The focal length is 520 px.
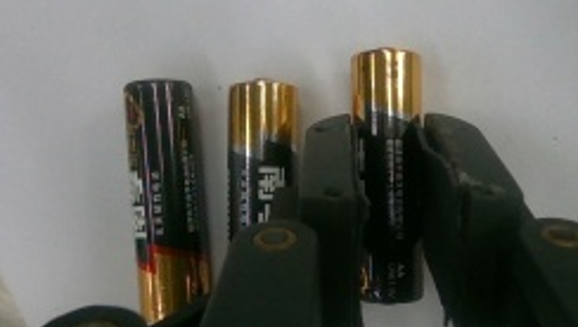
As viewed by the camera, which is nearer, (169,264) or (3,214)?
(169,264)

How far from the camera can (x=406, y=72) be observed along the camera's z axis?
0.298ft

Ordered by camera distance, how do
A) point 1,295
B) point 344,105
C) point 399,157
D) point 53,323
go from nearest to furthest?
1. point 53,323
2. point 399,157
3. point 344,105
4. point 1,295

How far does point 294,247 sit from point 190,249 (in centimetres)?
4.5

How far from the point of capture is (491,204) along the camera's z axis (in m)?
0.070

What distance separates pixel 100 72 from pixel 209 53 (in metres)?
0.027

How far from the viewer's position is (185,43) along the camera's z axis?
0.399 feet

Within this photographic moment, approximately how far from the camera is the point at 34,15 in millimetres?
131

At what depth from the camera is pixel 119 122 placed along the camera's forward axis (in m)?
0.124

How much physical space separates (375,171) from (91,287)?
0.075m

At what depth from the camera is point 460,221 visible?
2.83 inches

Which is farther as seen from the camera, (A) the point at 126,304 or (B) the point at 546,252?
(A) the point at 126,304

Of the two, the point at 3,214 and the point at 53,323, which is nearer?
the point at 53,323

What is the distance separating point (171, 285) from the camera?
0.358ft

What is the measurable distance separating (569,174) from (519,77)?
0.023 m

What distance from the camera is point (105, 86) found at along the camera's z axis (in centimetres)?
12.6

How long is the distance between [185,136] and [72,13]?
4.5cm

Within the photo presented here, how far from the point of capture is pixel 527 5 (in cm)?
10.4

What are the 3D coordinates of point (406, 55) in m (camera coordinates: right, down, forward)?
(0.021, -0.019, 0.091)

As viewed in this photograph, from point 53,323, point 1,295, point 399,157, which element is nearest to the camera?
point 53,323

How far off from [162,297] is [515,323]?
7.0 centimetres

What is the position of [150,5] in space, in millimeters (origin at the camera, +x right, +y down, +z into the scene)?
(-32, -36, 124)

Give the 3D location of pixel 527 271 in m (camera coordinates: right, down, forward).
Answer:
(0.032, 0.015, 0.066)
